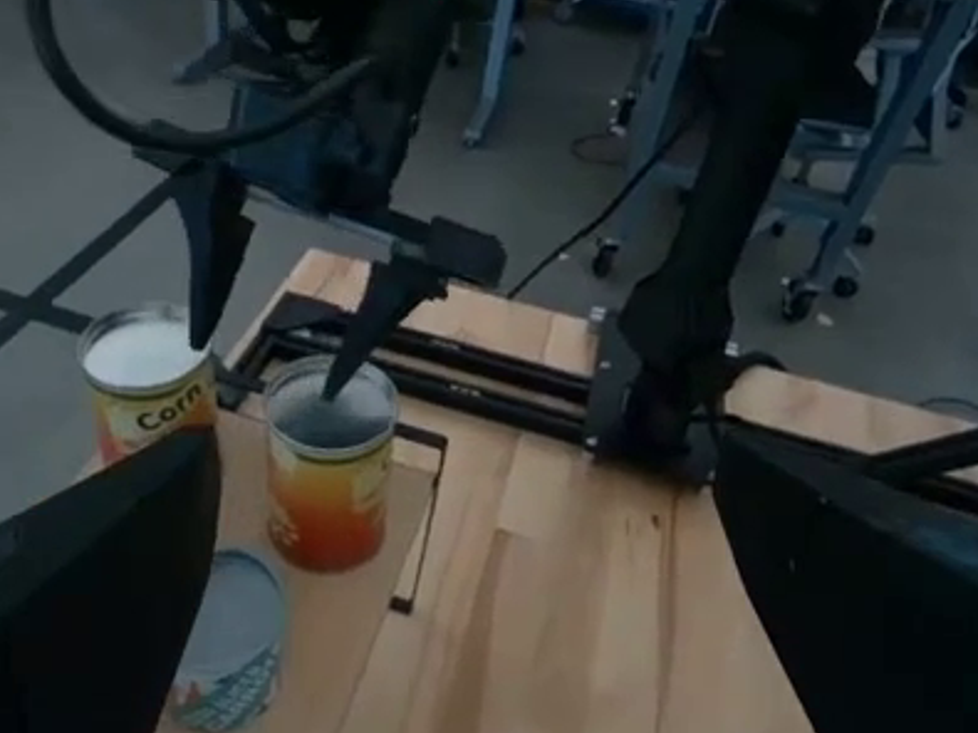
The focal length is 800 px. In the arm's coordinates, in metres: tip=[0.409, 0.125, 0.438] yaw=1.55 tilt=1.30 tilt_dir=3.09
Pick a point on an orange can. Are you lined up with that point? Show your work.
Orange can: pixel (330, 464)
Going straight down, the gripper lands: below the image
Offset right in the image ~ -0.032 m
Offset up in the image ~ 0.195 m
Image right, in the arm's axes = (cos(yaw), sin(yaw)) = (cos(1.55), sin(1.55)) = (0.021, 1.000)
Image up, in the arm's axes = (-sin(yaw), cos(yaw)) = (-1.000, 0.021)
Move = offset right * image right + offset up * image up = -0.032 * (0.021, 1.000) + 0.195 * (-1.000, 0.021) = (-0.196, -0.028) m
New position = tip + move = (0.409, 0.125) + (-0.196, -0.028) = (0.213, 0.097) m
Length of the move = sqrt((-0.196)**2 + (-0.028)**2) = 0.198 m
Lined up (within 0.02 m)? 0.198 >= 0.02, so no
